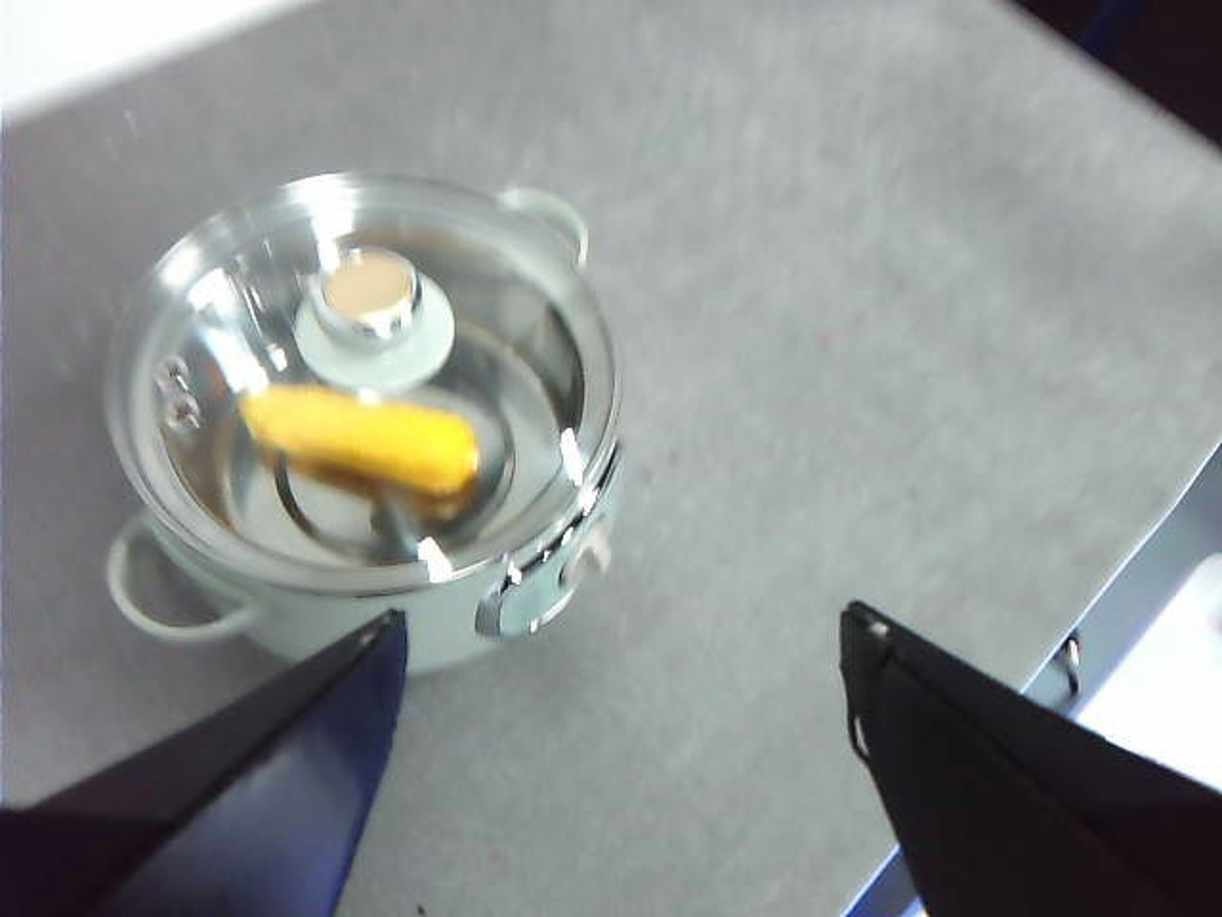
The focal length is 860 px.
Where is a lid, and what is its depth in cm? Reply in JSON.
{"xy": [363, 386], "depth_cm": 39.2}
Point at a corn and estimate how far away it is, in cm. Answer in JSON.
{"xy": [417, 447], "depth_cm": 48.1}
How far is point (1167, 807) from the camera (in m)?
0.070
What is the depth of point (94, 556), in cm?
50.9
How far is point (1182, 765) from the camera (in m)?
0.535
